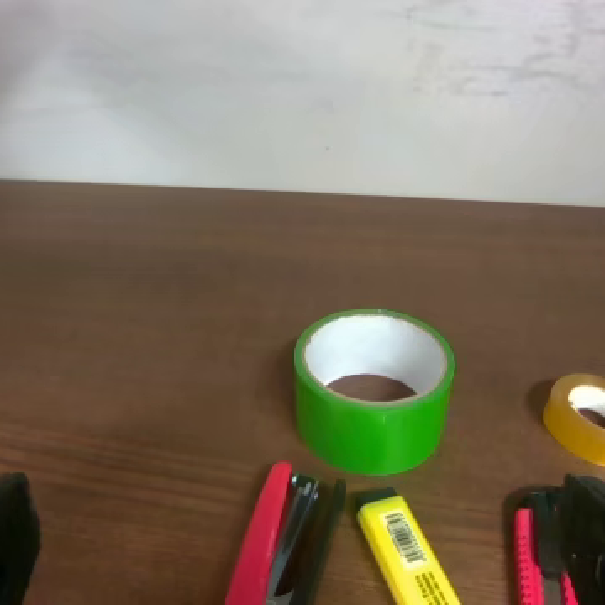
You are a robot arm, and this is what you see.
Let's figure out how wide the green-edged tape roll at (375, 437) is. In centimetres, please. 8.0 centimetres
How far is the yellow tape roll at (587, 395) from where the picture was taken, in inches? 12.8 inches
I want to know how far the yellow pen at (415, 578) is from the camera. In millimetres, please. 231 millimetres
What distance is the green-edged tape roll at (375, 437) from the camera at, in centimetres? 27.9 centimetres
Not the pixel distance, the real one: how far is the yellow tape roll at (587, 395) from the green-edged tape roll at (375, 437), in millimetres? 141 millimetres
